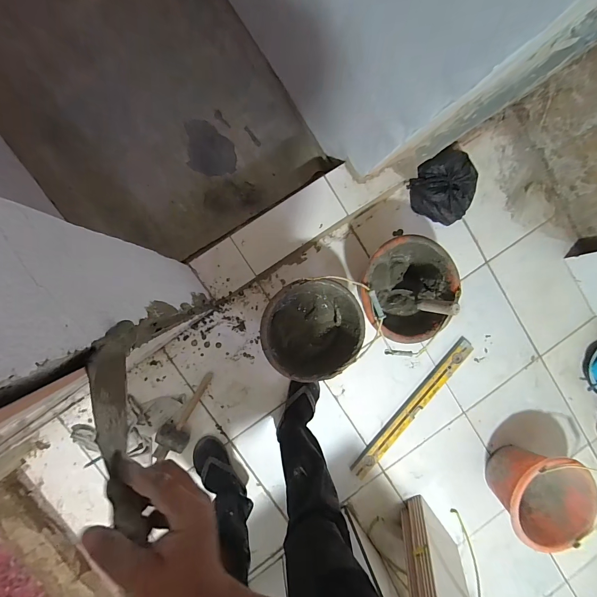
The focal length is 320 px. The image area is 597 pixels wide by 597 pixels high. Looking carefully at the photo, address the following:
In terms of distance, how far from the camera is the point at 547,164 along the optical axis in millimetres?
1103

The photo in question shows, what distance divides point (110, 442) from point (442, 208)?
107.7 cm

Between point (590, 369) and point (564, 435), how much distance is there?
26.9 centimetres

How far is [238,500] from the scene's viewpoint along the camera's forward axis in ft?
3.019

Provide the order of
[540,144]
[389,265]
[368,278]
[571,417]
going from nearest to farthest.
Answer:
[368,278] < [389,265] < [540,144] < [571,417]

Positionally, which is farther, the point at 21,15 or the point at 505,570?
the point at 505,570

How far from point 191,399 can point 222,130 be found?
0.903 metres

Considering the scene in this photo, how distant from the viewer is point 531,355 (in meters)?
1.194

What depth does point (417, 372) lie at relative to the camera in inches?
43.79

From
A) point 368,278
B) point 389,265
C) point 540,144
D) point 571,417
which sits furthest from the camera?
point 571,417

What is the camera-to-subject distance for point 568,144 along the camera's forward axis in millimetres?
1022

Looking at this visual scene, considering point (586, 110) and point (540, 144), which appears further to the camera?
point (540, 144)

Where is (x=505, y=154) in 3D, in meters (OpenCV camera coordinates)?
(0.709, -0.493, 1.100)

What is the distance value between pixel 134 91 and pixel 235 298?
0.768 m

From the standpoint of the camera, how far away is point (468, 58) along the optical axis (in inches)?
20.21

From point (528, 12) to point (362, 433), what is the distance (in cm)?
108.3

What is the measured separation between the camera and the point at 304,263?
1042 mm

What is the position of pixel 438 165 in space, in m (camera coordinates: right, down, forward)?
(0.441, -0.418, 1.010)

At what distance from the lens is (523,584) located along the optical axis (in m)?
1.265

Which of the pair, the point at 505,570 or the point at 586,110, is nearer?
the point at 586,110

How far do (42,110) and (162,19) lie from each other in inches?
19.38

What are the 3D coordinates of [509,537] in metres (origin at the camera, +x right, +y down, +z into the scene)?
(0.854, 0.968, 1.299)

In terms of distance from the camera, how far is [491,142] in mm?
1092
